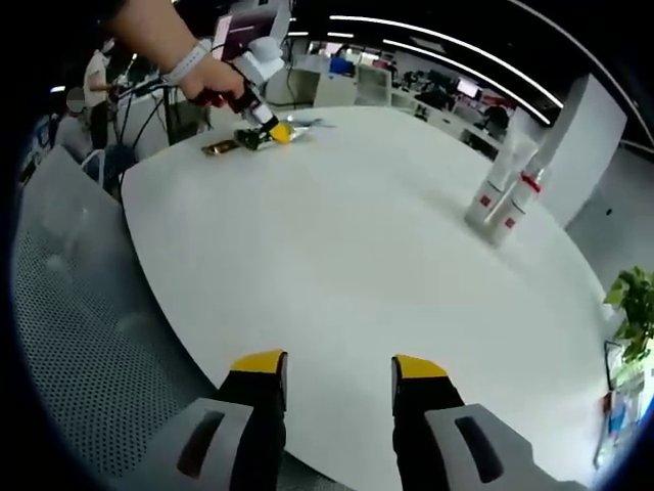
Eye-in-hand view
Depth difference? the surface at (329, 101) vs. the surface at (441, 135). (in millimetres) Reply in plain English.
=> By about 1448 millimeters.
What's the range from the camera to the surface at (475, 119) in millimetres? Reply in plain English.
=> Roughly 2431 millimeters.
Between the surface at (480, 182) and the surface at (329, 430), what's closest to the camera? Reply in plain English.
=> Looks like the surface at (329, 430).
